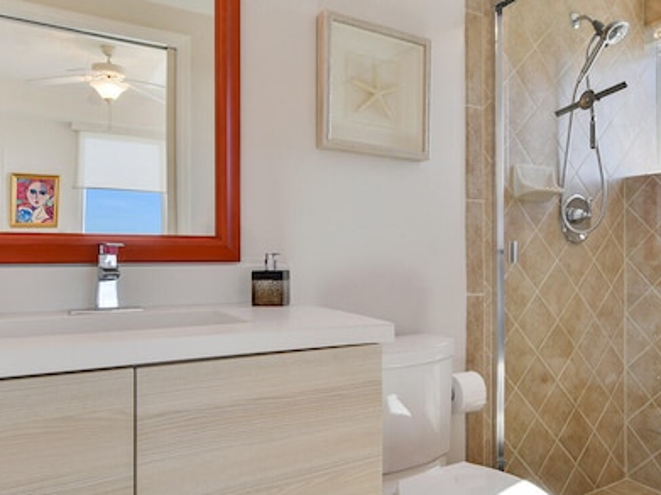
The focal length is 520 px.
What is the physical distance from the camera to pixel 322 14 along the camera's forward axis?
1.50m

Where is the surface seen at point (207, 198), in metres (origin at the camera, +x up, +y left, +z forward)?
(0.13, 0.31, 1.37)

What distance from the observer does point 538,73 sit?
1.91 meters

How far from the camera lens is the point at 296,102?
1.48 metres

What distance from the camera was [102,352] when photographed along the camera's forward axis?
73 cm

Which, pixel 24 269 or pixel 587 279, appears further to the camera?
pixel 587 279

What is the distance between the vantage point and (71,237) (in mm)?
1235

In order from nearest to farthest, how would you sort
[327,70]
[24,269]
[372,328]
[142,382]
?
[142,382] < [372,328] < [24,269] < [327,70]

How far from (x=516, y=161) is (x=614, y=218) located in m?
0.58

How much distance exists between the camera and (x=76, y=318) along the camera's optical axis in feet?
3.66

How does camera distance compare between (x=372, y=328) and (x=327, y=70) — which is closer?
(x=372, y=328)

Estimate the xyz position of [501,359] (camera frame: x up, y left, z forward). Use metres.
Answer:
(-0.40, -0.61, 1.82)

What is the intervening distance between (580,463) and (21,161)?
82.8 inches

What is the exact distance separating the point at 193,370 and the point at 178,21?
96 centimetres

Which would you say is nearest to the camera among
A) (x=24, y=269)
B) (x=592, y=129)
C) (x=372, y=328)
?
(x=372, y=328)

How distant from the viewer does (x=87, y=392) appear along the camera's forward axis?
720 millimetres

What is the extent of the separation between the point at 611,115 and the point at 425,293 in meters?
1.08

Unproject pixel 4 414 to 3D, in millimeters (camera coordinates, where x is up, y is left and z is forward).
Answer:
(-208, 403, 678)

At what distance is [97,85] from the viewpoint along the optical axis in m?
1.27

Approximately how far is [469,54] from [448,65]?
0.10 m

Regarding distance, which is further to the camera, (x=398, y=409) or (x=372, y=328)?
(x=398, y=409)

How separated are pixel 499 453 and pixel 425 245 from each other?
0.79 m

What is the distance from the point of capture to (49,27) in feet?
4.06
